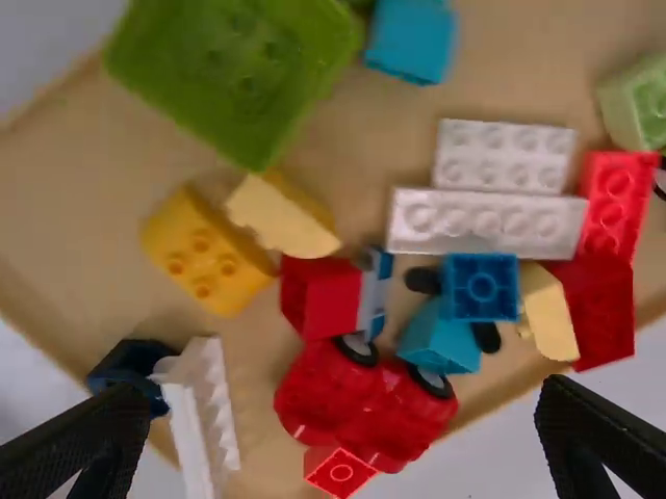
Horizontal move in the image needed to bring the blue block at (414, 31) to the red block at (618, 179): right.
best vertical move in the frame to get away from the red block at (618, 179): down
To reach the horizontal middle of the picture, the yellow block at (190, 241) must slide right.
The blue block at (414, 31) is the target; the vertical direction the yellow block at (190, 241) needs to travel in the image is up.
